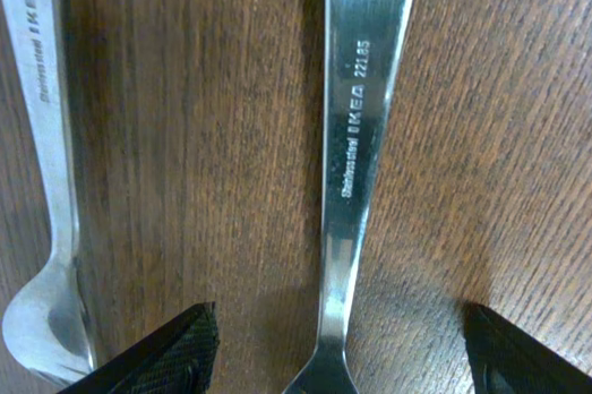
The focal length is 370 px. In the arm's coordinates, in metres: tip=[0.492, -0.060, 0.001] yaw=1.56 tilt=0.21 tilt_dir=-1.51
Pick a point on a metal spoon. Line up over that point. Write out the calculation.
Metal spoon: pixel (368, 9)
Spot straight below the gripper: (339, 317)
Gap right in the picture ≈ 0.004 m
Gap up in the picture ≈ 0.073 m
Picture right, in the arm's axes = (cos(yaw), sin(yaw)) = (cos(1.56), sin(1.56)) = (0.011, 1.000)
Picture up, in the arm's axes = (-sin(yaw), cos(yaw)) = (-1.000, 0.011)
Move = gap right × picture right + gap up × picture up = 0.004 × (0.011, 1.000) + 0.073 × (-1.000, 0.011) = (-0.073, 0.005) m
Goal = tip + move = (0.492, -0.060) + (-0.073, 0.005) = (0.419, -0.055) m
Length of the move = √((-0.073)² + 0.005²) = 0.073 m
Lined up before moving (within 0.02 m)? 0.073 ≥ 0.02, so no
